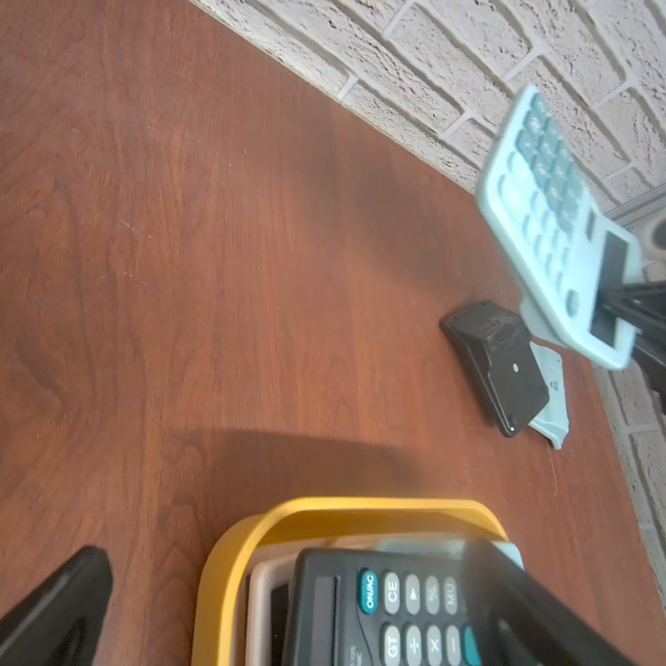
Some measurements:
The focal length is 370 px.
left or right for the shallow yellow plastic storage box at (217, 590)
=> Left, as far as I can tell.
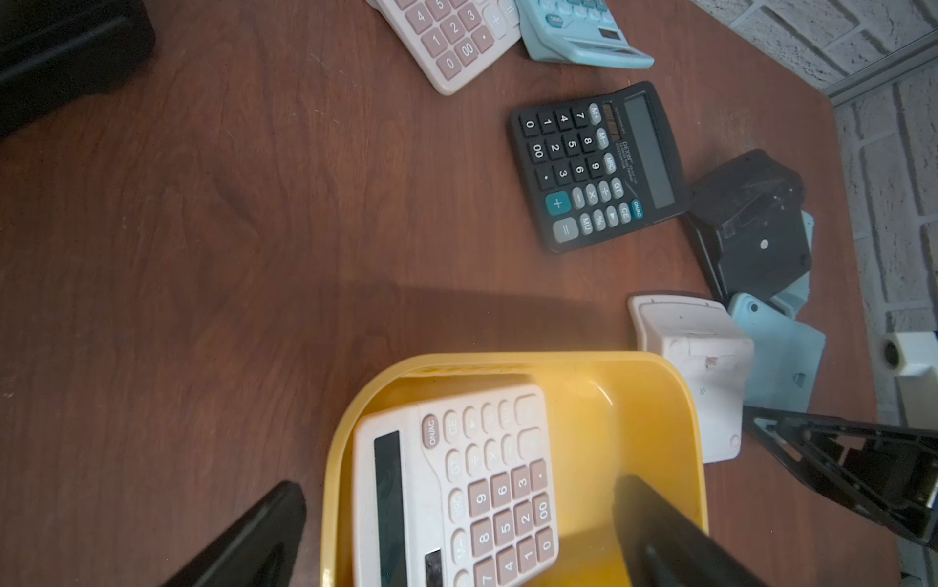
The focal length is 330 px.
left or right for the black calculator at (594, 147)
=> Right, as far as I can tell.
